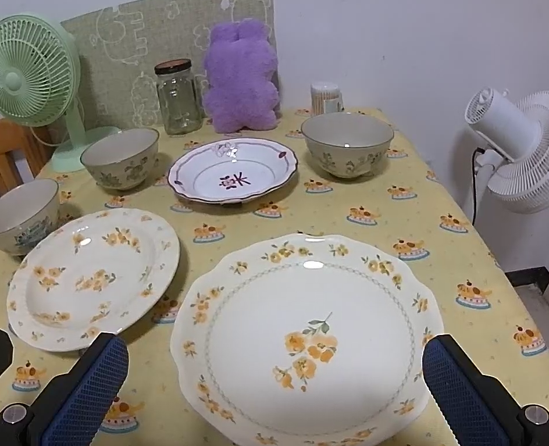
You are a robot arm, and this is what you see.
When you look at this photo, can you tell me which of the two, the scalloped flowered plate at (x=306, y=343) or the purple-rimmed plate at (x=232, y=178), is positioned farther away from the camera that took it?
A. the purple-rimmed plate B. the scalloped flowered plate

A

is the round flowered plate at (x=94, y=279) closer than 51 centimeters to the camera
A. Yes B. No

A

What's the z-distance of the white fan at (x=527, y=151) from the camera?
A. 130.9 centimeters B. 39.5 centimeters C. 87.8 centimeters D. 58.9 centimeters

D

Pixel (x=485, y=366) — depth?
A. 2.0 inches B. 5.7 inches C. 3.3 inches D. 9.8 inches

D

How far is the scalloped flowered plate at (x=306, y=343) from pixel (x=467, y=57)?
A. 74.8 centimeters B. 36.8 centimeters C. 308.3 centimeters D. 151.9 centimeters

A

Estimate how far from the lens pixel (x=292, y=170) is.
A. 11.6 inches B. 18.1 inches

B

